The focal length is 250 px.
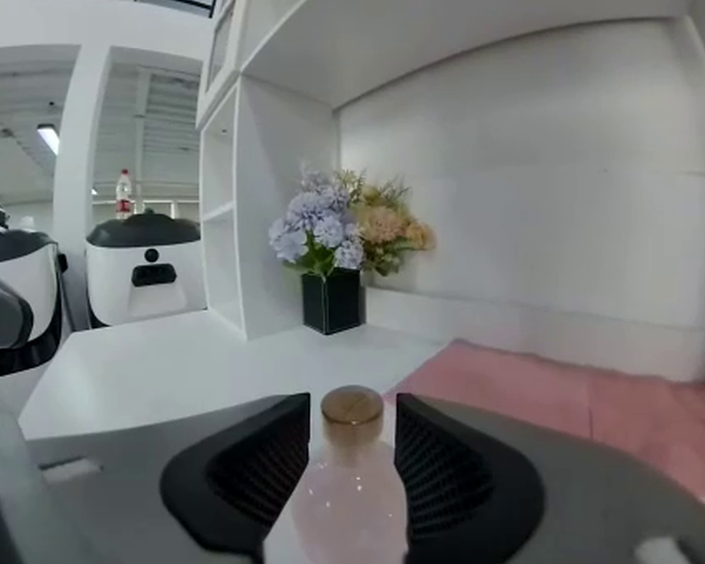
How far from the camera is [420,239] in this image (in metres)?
0.392

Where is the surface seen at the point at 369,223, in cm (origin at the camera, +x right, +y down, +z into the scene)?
(2.6, -9.4, 39.3)

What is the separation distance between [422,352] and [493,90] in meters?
0.428

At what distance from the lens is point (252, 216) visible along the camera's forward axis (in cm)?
42.4

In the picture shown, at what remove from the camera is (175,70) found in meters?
1.354

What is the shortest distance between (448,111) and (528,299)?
1.075 feet

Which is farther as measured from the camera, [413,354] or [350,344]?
[350,344]

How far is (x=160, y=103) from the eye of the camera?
1.876 meters

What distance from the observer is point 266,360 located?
1.201 feet

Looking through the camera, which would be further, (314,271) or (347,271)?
(347,271)

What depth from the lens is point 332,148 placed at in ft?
1.738

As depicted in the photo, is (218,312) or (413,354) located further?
(218,312)

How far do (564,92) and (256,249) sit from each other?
549 millimetres

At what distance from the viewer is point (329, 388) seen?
0.961 ft

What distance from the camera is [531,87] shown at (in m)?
0.258

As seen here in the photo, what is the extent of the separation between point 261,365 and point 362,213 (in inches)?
11.24

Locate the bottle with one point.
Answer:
(347, 503)

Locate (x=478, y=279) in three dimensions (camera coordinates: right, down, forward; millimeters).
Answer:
(198, -3, 368)
